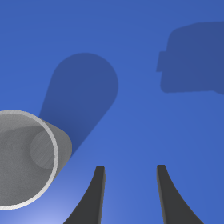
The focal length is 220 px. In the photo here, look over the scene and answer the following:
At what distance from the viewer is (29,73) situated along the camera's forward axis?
0.983ft

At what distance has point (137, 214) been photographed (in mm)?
278

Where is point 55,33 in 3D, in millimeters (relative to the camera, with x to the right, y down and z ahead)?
(-75, -106, 304)

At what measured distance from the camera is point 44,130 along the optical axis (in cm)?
28.8

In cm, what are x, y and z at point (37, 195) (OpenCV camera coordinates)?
(-5.7, 6.5, 18.0)

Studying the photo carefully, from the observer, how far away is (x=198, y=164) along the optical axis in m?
0.281

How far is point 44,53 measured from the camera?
0.989ft

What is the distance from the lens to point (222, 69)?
0.290 m

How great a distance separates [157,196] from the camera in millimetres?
279

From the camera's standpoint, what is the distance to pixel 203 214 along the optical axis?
275 millimetres

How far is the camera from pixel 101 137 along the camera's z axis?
0.288m
